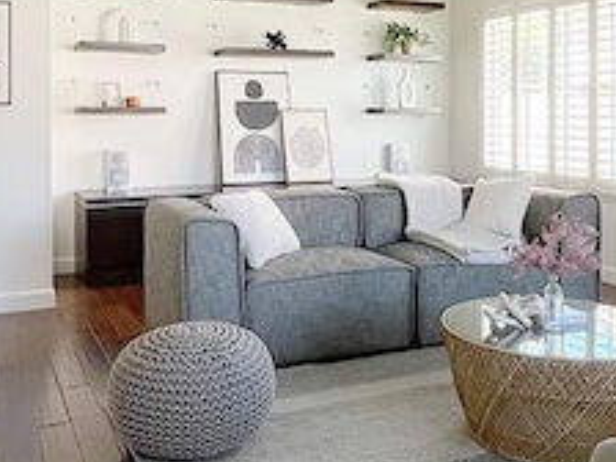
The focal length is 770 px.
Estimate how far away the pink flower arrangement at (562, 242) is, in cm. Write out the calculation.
Edges: (513, 257), (601, 257)
Actual size: about 32.6 cm
Apparent size = 601 - 513 = 88 px
Depth = focal length * actual size / apparent size = 770 * 32.6 / 88 = 285.2 cm
